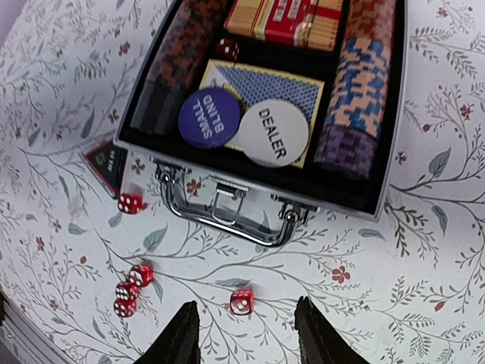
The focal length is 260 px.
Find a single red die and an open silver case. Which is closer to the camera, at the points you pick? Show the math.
Single red die: at (242, 302), depth ≈ 17.9 cm
Open silver case: at (341, 205), depth ≈ 15.3 cm
Comparison: 15.3 < 17.9
Closer: open silver case
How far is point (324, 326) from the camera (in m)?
0.07
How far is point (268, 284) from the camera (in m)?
0.19
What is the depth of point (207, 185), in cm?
20.5
